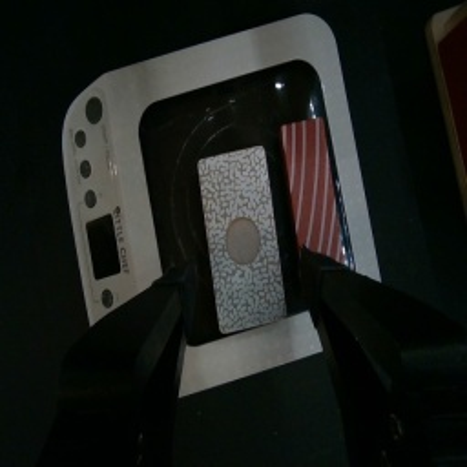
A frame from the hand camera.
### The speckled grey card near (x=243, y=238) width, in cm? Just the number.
3.8

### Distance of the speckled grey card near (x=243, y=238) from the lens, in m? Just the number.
0.166

